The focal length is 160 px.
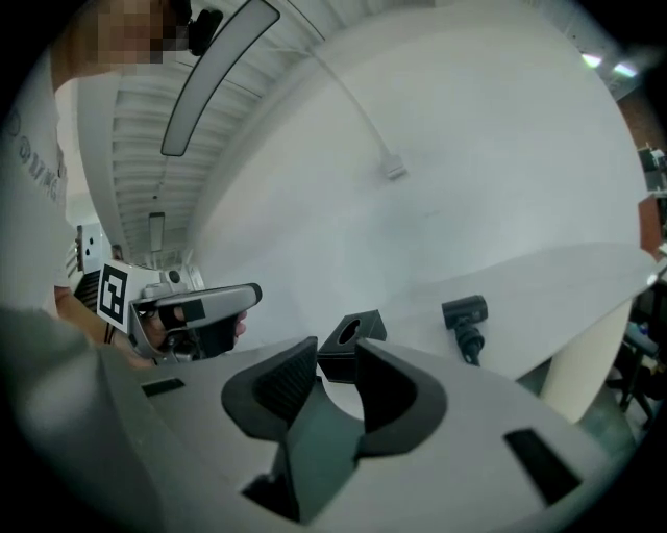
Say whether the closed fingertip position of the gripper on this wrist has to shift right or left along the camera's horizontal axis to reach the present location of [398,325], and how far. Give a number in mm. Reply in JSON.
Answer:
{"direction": "right", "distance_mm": 226}

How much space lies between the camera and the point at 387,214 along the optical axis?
70.4 centimetres

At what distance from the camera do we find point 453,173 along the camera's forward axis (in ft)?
1.717

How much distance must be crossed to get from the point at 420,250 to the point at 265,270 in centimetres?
111.1

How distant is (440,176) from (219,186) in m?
1.931

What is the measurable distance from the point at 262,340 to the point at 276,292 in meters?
0.826

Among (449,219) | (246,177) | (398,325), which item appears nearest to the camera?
(398,325)

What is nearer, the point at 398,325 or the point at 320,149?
the point at 398,325

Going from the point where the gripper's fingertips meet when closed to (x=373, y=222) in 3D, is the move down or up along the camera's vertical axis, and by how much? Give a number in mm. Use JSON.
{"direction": "up", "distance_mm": 257}

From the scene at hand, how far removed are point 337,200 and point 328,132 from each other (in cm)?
40.4

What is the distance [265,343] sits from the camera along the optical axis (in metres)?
1.565

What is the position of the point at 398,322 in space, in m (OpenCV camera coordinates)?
(0.227, 0.206, 0.516)

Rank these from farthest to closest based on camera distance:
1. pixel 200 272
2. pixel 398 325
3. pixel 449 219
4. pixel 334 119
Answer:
pixel 200 272, pixel 334 119, pixel 449 219, pixel 398 325

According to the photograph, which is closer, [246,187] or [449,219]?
[449,219]

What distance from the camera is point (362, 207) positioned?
752 millimetres

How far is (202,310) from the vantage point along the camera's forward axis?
0.389ft

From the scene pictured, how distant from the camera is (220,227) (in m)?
1.490

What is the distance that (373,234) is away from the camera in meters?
0.756

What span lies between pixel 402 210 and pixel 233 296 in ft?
2.377

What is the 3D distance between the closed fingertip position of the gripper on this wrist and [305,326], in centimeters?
113.9

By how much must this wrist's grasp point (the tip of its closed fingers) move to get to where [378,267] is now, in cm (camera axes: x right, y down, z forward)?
(23.3, -3.7, 67.4)

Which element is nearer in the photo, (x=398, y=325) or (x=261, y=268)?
(x=398, y=325)

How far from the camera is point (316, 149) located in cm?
78.8

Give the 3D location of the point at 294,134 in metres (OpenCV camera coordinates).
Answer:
(-0.255, -0.831, 0.830)

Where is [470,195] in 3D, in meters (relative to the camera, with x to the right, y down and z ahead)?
(0.577, -0.292, 0.513)

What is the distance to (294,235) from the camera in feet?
3.260

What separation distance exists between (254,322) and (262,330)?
128 millimetres
